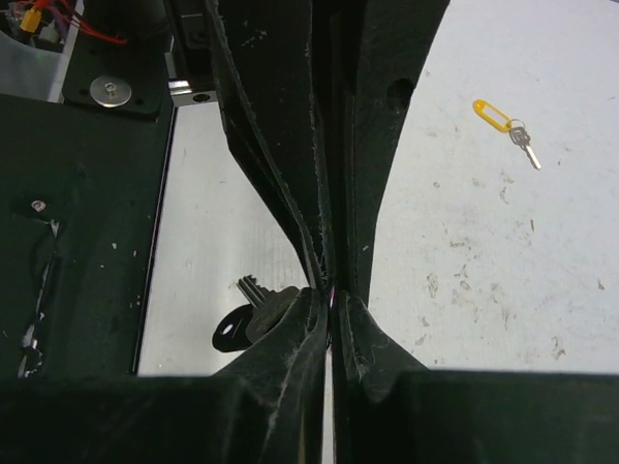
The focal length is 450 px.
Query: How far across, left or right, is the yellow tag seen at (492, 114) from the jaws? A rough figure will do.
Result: right by 17 cm
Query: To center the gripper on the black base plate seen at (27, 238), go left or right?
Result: left
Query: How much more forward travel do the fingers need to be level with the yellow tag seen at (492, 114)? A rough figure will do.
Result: 34 cm
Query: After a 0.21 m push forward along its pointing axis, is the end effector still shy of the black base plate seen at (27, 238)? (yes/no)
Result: no
